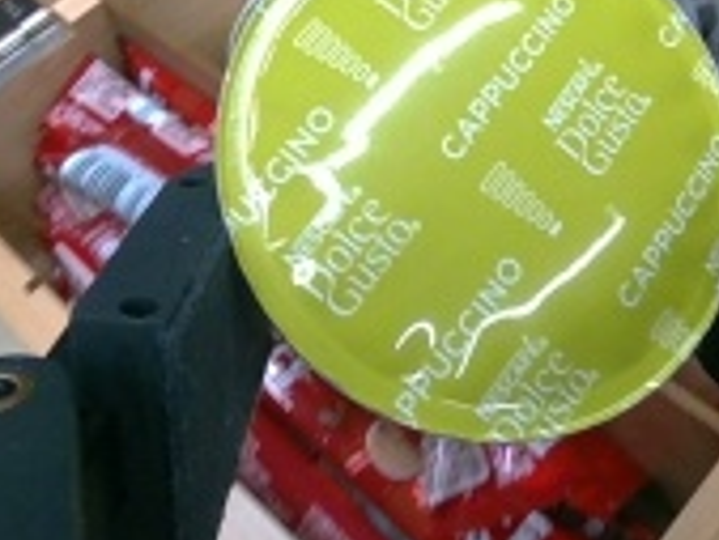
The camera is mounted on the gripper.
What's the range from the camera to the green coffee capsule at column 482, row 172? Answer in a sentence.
That's 0.082 m.
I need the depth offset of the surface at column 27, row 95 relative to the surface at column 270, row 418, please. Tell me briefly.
Around 0.069 m deeper.
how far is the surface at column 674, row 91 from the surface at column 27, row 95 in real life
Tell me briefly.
Close to 0.225 m.
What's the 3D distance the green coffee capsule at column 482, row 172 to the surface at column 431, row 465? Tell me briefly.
Estimated: 0.115 m.
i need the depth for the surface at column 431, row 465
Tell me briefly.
Estimated at 0.186 m.
